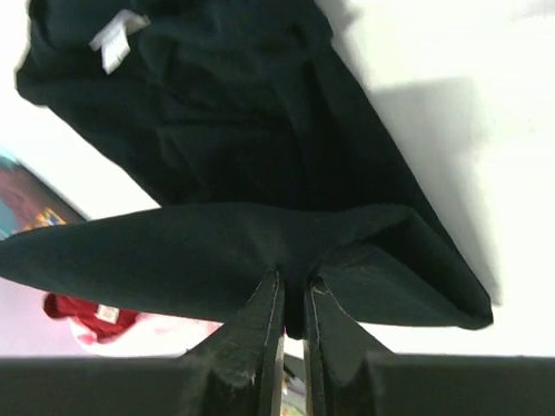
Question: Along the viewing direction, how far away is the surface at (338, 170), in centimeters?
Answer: 21.3 centimeters

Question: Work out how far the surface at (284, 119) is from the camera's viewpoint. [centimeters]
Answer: 21.4 centimeters

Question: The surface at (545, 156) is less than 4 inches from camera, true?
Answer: Nope

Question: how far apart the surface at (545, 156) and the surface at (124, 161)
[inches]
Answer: 9.6 inches

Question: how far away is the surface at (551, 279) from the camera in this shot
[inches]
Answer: 8.0 inches

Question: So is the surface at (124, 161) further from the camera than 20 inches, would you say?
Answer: Nope

